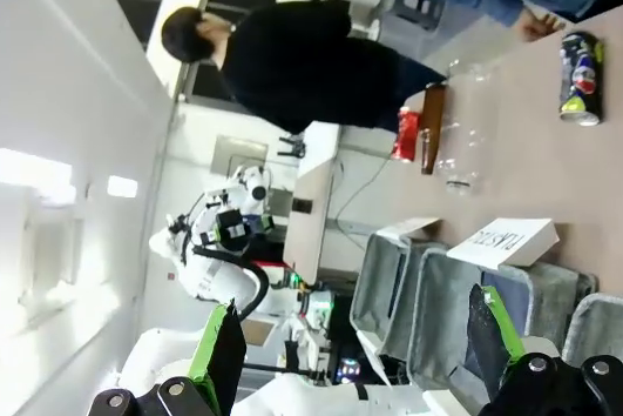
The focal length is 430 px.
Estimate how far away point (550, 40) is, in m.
0.554
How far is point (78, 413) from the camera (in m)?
2.974
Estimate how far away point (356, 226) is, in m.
2.311
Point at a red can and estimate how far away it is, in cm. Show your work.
Pixel: (407, 134)
Edge pixels: (402, 160), (411, 110)
Size in the image = sqrt((411 - 402)^2 + (160 - 110)^2) = 51 px
True size: about 12.5 cm
Distance from the camera = focal length * true size / size in the image = 430 * 12.5 / 51 = 105.4 cm
